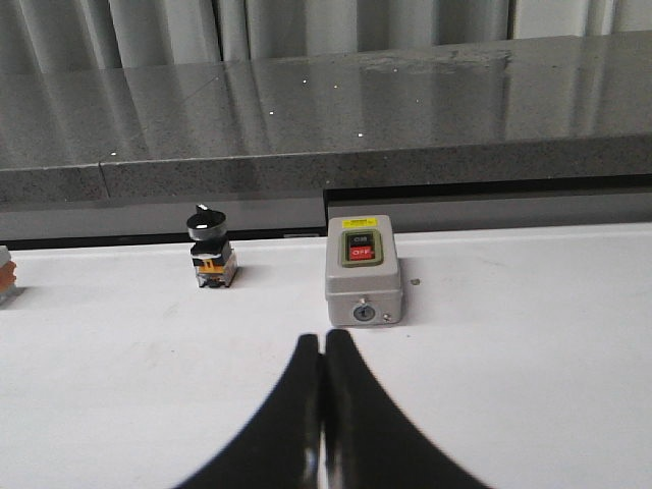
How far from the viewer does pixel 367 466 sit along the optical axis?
64mm

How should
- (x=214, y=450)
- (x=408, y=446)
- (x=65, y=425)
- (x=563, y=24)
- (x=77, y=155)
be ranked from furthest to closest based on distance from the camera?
(x=563, y=24) → (x=77, y=155) → (x=65, y=425) → (x=214, y=450) → (x=408, y=446)

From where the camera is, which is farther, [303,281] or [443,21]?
[443,21]

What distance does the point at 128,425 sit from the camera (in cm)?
32.8

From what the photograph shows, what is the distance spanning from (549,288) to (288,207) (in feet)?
0.84

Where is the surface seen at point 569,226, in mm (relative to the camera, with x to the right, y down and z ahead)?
(245, -6, 501)

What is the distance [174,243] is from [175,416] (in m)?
0.24

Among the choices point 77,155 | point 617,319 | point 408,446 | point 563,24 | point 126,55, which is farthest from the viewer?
point 126,55

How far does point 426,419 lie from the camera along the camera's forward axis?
0.31 meters

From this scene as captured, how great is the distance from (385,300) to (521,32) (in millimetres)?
831

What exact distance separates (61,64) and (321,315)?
1.00m

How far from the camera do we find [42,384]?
36.8 cm

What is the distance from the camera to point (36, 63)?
1.11 metres

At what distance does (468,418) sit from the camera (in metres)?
0.31

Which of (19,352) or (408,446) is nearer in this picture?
(408,446)

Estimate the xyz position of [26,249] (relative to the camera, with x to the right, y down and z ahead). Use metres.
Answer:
(-0.330, 0.018, 0.565)

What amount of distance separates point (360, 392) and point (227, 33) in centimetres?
105.1

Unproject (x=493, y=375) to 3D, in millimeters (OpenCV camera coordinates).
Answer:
(114, 95, 336)

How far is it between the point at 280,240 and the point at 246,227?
4.2cm

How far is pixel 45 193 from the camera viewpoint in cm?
51.8

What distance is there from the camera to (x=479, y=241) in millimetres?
490

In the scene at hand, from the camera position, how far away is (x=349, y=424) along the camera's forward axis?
0.247ft

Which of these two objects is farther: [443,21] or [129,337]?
[443,21]
